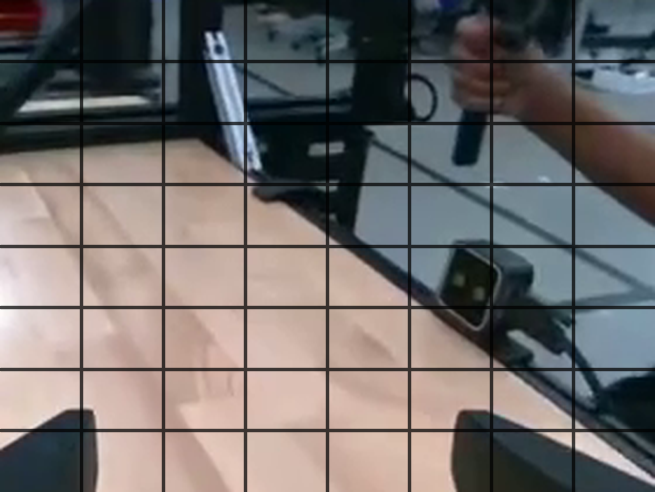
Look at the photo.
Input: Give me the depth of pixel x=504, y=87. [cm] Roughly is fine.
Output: 71 cm
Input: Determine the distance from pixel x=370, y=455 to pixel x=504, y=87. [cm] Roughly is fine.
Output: 43 cm
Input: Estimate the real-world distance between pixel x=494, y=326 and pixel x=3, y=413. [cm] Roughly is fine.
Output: 29 cm
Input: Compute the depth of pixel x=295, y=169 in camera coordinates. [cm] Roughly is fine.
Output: 88 cm
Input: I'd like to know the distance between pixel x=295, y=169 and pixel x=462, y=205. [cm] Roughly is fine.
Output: 245 cm
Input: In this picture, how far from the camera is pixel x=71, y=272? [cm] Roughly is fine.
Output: 51 cm
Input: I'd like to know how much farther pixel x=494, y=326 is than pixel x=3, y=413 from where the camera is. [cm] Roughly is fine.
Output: 12 cm
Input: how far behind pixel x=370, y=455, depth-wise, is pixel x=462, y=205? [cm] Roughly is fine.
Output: 288 cm
